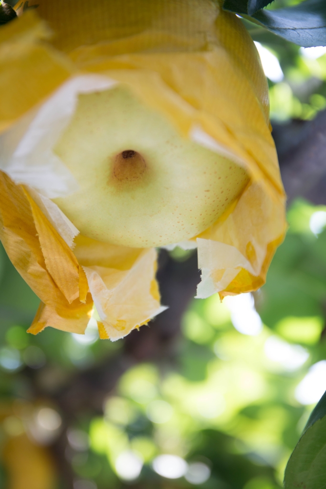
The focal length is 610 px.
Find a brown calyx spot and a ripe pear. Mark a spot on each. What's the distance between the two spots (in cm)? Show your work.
Brown calyx spot: at (129, 165), depth ≈ 29.4 cm
Ripe pear: at (140, 174), depth ≈ 29.3 cm
Offset across the image ≈ 0.7 cm
Depth offset = 29.4 − 29.3 = 0.1 cm
Distance = √(offset across the image² + depth offset²) = √(0.7² + 0.1²) = 0.7 cm
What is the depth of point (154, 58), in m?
0.241
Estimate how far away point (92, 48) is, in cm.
24.5
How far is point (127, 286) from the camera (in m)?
0.347
